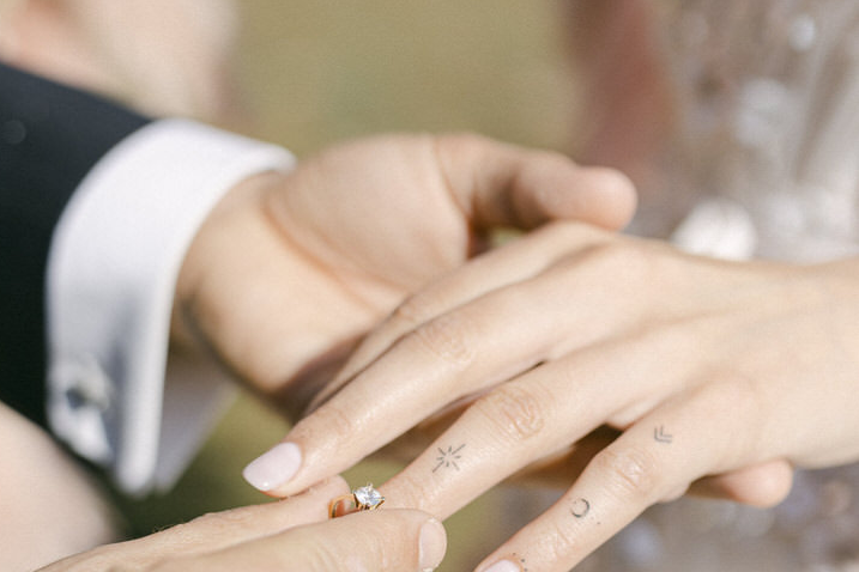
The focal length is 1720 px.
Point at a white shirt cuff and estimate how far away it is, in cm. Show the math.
Position in the image: (138, 299)
Opposite edges: (115, 480), (168, 121)
Size in the image = sqrt((168 - 115)**2 + (480 - 121)**2) = 363 px
Physical size ~ 10.6 cm
Depth = focal length * physical size / size in the image = 1720 * 10.6 / 363 = 50.2 cm
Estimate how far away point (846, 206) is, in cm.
54.5
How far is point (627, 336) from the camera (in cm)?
42.5
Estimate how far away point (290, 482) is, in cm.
38.4
